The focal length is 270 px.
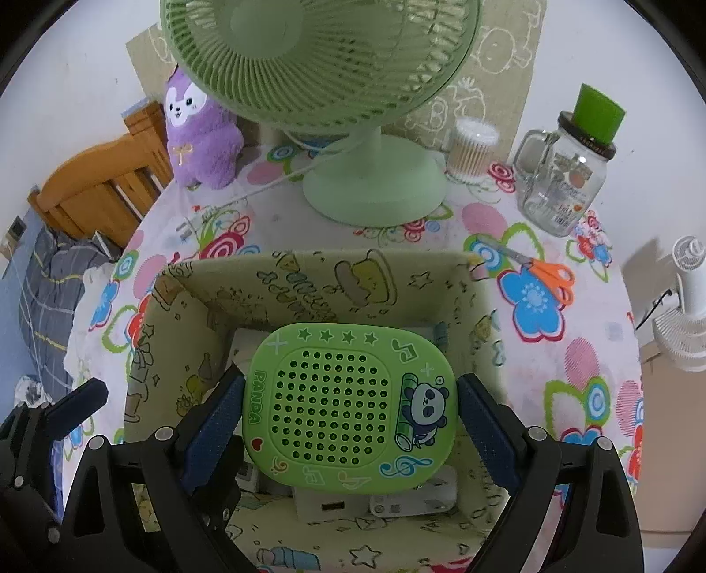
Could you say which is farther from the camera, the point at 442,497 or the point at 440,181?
the point at 440,181

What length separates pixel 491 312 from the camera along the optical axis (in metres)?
0.118

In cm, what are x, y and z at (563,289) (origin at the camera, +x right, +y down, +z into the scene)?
(22.6, -1.3, 22.4)

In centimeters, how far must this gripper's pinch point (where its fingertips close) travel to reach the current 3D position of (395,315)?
6.4

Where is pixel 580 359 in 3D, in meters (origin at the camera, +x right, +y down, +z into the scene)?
(0.222, 0.056, 0.190)

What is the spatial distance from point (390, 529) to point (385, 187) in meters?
0.292

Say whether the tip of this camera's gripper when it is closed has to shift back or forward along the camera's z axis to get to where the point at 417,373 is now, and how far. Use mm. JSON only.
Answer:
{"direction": "back", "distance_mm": 21}

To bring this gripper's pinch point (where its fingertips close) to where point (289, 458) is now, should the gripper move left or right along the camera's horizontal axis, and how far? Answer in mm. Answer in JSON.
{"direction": "left", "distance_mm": 26}

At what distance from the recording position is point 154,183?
0.460 m

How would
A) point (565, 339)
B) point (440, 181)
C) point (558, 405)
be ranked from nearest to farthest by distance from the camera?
point (558, 405)
point (565, 339)
point (440, 181)

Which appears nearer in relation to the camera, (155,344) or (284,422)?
(284,422)

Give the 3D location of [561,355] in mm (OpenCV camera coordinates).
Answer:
(196, 50, 195)

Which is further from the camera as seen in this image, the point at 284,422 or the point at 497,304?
the point at 497,304

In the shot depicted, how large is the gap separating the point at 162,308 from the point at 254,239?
15.6cm

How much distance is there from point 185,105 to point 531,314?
0.464 metres

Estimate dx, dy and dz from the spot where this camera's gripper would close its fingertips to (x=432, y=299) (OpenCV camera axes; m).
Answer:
(0.050, -0.038, 0.035)

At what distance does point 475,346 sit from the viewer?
12.6 cm

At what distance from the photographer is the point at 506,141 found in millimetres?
295

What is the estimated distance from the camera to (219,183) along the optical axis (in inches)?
12.70

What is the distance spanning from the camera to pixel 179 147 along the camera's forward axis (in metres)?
0.269

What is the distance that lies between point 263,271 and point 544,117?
1.345 feet

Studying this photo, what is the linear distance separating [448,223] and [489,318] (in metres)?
0.180

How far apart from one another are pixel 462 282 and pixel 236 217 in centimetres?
26.9

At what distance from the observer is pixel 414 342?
0.114 metres

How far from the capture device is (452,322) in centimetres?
15.7

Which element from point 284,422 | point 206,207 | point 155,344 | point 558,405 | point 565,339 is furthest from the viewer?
point 206,207

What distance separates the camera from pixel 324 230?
0.275m
